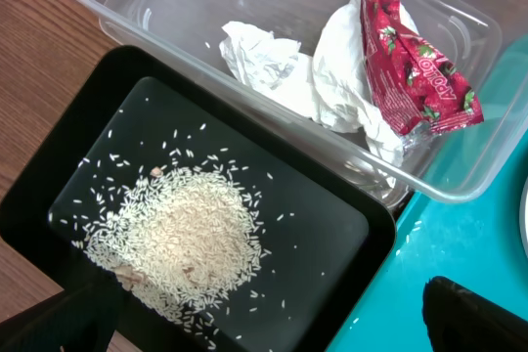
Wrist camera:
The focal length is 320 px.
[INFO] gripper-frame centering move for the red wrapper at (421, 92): 3.8 inches to the right; 1.2 inches up
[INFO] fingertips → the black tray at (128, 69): 10.1 inches
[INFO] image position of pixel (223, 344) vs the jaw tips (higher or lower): lower
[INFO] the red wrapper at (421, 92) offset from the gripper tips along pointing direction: 5.6 inches
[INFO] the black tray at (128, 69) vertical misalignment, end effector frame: 1.3 inches up
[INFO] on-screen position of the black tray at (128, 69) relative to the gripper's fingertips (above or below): above
